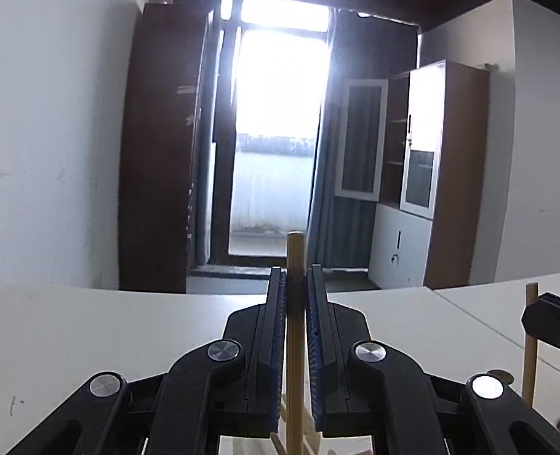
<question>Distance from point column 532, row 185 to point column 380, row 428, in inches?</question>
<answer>Roughly 102.6 inches.</answer>
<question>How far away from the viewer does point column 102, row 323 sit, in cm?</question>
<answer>70.6 centimeters or so.</answer>
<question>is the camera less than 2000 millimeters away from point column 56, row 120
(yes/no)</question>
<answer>Yes</answer>
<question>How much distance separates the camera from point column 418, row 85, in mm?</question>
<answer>Somewhere near 2446 millimeters.</answer>
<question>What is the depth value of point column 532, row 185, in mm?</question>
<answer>Around 2079 millimeters.</answer>
